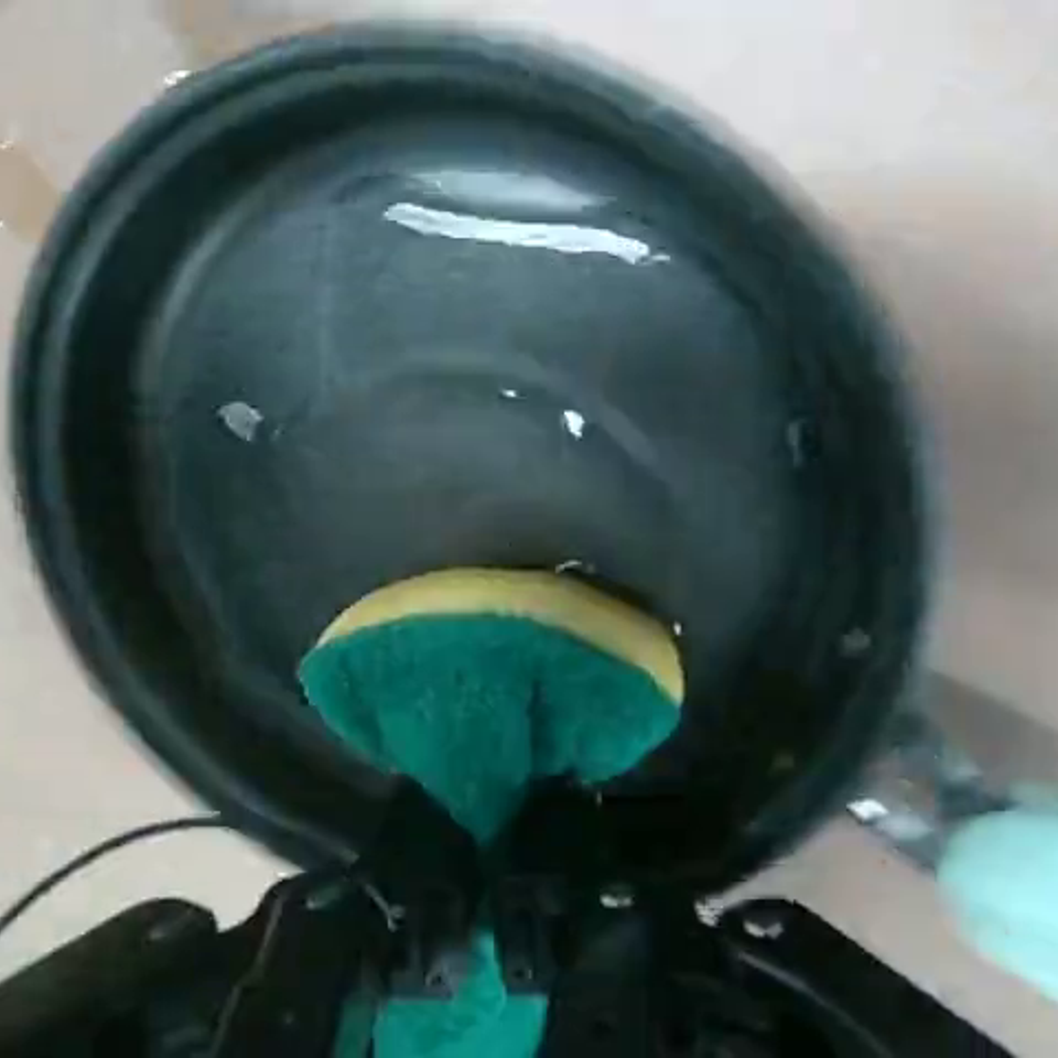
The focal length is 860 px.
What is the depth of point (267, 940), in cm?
9.5
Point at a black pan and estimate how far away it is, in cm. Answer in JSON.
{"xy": [402, 303], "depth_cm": 15.5}
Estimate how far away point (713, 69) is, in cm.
13.2
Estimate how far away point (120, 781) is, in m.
0.228
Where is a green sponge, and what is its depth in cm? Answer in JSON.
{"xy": [474, 682], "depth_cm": 13.3}
